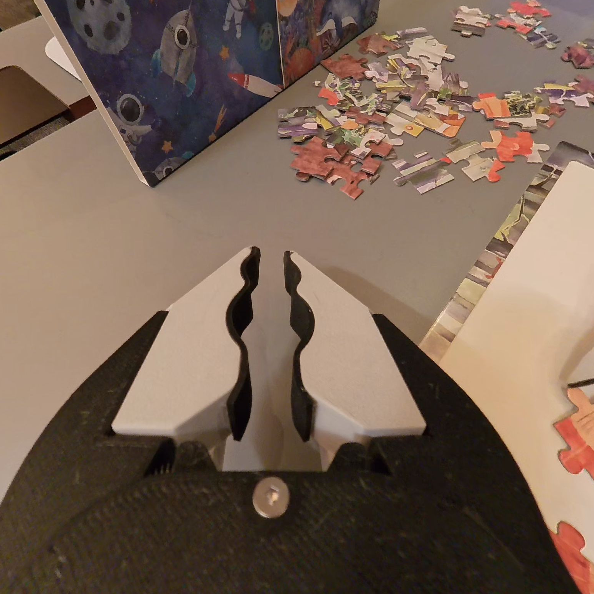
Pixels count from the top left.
Taking depth into account, what's the distance between the spot at <540, 437> and the spot at <23, 339>? Answer: About 275 mm apart.
How far does the camera sit from the spot at <23, 339>? Answer: Around 165 mm.
How much more distant than the spot at <334, 263> is the spot at <497, 5>? Answer: Around 143 mm deeper.
dist the spot at <131, 167> to the spot at <245, 352>? Answer: About 211 mm.
I want to know how far the spot at <245, 352> is from the camera. Answer: The spot at <245, 352> sits about 83 mm away.
